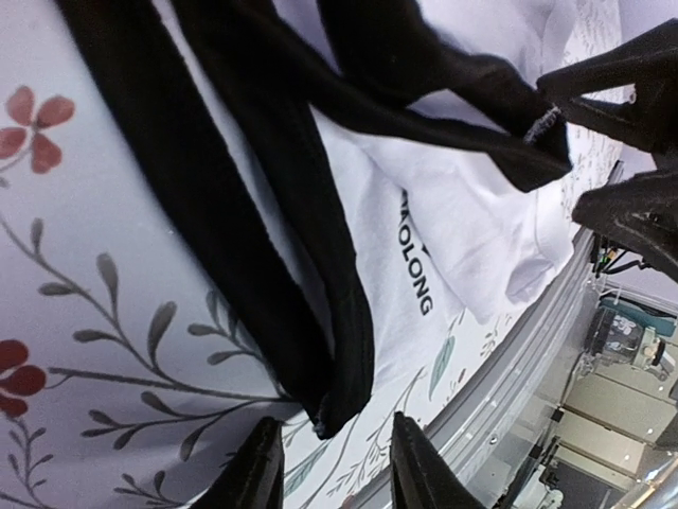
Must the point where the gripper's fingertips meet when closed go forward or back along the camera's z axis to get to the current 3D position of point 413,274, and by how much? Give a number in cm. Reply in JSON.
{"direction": "forward", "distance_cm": 2.5}

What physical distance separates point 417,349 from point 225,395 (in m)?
0.080

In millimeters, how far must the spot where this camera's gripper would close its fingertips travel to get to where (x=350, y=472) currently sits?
55

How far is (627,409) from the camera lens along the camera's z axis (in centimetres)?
333.2

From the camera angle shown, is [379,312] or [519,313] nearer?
[379,312]

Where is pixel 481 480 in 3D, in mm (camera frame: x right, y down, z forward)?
(161, 256, 322)

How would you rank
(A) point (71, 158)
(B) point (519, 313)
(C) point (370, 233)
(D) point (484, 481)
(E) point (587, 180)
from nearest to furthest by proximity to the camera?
(A) point (71, 158)
(C) point (370, 233)
(B) point (519, 313)
(E) point (587, 180)
(D) point (484, 481)

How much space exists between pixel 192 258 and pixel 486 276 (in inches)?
4.01

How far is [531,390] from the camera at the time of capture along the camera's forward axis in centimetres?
33.0

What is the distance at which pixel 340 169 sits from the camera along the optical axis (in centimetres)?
8.8

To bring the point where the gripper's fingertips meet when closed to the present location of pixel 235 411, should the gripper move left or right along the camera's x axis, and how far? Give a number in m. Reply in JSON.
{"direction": "left", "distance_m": 0.026}

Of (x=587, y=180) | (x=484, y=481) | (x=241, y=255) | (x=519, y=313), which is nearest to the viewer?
(x=241, y=255)

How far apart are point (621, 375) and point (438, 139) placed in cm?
517.0

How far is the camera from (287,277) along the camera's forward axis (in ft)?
0.274

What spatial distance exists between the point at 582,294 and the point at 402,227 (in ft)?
1.403

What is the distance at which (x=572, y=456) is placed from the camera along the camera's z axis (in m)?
3.619

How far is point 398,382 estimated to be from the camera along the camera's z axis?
0.134 metres

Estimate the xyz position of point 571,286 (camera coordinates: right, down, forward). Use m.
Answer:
(0.259, 0.041, 0.338)

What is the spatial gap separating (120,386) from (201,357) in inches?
0.78

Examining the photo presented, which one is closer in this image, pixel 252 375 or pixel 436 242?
pixel 252 375

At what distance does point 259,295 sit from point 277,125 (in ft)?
0.120

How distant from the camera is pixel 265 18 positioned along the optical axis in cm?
6.0

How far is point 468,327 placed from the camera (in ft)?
0.536

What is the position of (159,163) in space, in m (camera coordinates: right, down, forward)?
(-0.032, -0.015, 0.058)

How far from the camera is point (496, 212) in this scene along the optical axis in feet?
0.372

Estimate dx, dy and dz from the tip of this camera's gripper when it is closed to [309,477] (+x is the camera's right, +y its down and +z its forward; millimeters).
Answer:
(-10, 31, 20)

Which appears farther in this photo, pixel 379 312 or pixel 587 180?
pixel 587 180
